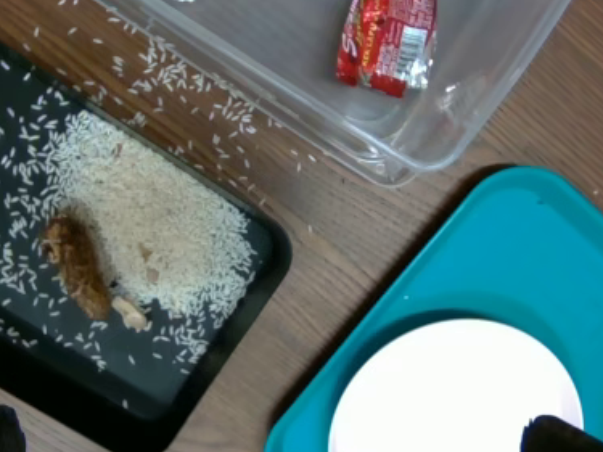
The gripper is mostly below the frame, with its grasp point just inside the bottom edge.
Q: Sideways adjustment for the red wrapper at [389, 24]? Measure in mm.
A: right 70 millimetres
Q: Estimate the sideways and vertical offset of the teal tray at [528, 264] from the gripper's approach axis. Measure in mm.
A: right 183 millimetres, then down 103 millimetres
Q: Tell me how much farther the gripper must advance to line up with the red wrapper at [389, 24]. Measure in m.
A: 0.279 metres
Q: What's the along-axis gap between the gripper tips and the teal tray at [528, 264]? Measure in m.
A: 0.265 metres
